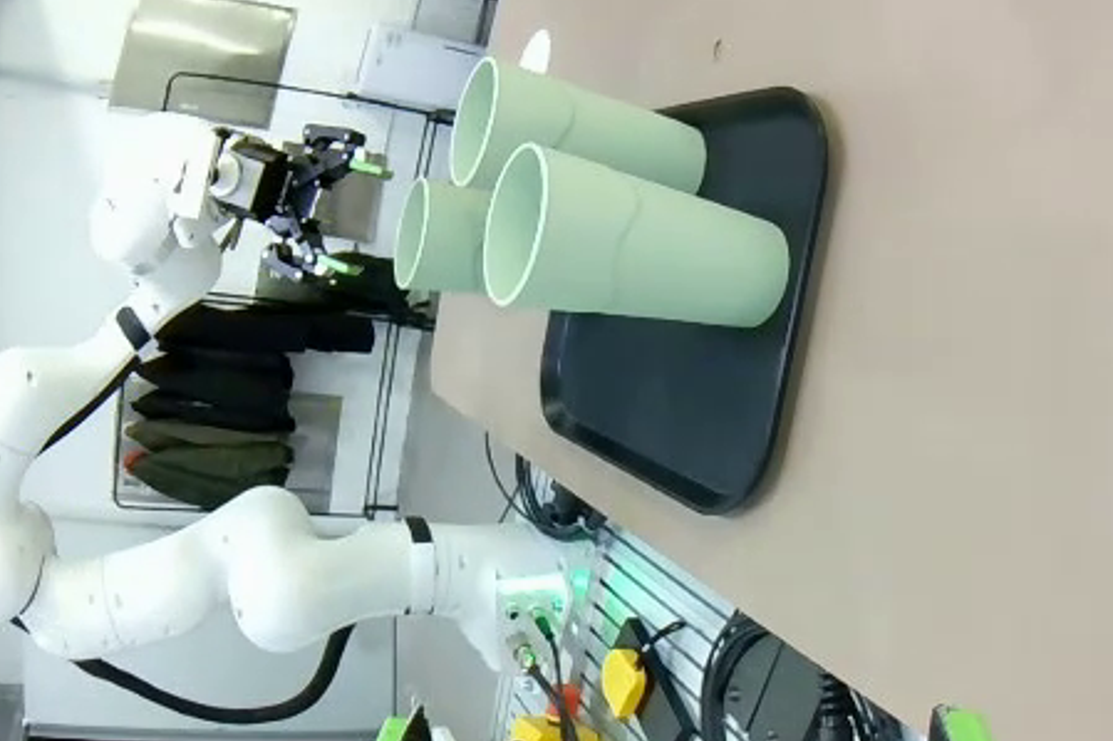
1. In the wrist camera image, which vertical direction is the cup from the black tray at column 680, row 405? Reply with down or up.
up
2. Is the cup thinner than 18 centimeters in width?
yes
